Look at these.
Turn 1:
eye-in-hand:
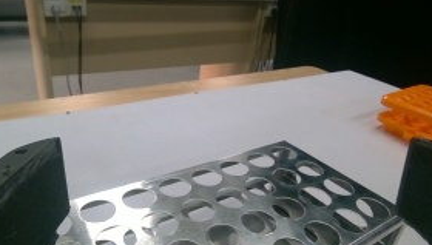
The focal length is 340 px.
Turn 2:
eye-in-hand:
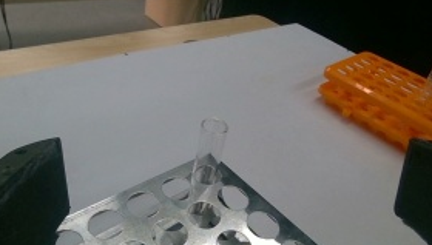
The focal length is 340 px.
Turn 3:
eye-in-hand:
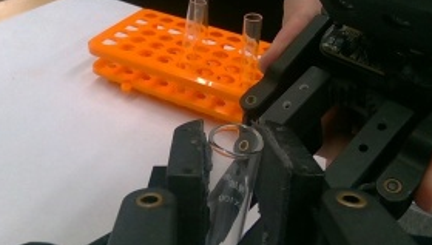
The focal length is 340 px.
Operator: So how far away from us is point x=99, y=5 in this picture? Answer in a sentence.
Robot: Point x=99, y=5 sits about 54.8 centimetres away.
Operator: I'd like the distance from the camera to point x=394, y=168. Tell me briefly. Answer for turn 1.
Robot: Estimated at 39.3 centimetres.
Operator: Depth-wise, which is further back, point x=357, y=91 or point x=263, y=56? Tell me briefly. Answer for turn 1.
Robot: Farther: point x=263, y=56
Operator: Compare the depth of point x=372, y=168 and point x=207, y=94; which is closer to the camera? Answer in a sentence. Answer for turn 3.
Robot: That would be point x=372, y=168.
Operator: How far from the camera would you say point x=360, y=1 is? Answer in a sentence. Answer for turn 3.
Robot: The camera is 10.9 centimetres from point x=360, y=1.
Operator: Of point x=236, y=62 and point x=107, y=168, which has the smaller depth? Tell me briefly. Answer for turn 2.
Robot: Looks like point x=107, y=168.
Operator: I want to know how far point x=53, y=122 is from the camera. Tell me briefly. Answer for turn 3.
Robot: About 31.5 centimetres from the camera.
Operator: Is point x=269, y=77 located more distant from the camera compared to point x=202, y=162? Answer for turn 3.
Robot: Yes
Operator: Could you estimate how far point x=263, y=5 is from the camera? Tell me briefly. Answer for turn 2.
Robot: About 152.2 centimetres.
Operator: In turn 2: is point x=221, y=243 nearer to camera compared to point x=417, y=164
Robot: No
